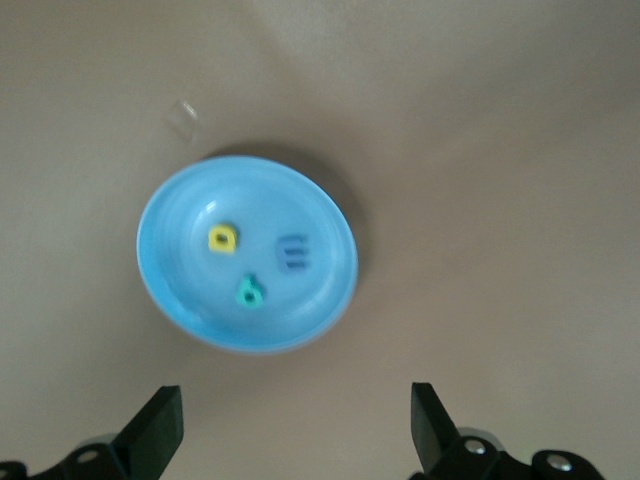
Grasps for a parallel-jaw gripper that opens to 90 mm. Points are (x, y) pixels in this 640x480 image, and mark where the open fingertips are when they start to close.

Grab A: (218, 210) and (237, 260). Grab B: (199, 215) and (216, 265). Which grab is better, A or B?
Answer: A

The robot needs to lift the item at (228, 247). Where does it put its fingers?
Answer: [[199, 238], [243, 234]]

